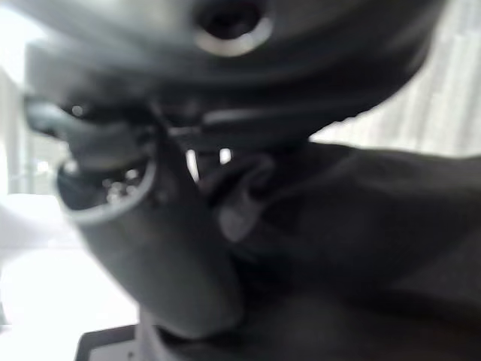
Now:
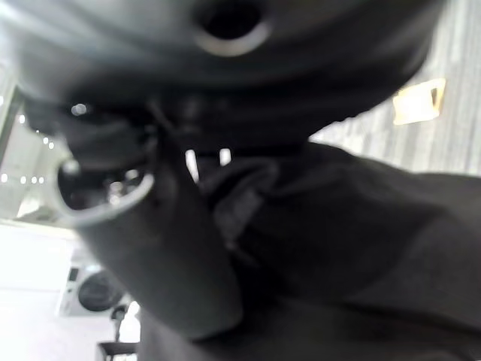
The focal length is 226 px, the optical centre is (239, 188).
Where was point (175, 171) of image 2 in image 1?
on the gripper
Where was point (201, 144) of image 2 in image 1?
on the gripper
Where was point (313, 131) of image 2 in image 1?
on the gripper
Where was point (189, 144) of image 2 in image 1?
on the gripper
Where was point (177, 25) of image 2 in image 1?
on the gripper
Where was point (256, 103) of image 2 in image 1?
on the gripper
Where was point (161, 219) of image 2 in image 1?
on the gripper
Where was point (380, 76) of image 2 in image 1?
on the gripper
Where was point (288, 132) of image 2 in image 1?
on the gripper
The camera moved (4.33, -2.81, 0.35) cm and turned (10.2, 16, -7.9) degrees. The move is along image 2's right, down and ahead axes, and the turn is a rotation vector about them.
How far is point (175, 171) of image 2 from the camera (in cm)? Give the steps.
Match in image 1: it moves with the camera, so can't triangulate
Estimated depth: about 6.2 cm
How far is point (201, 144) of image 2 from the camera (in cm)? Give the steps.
Match in image 1: it moves with the camera, so can't triangulate
Estimated depth: about 7.6 cm
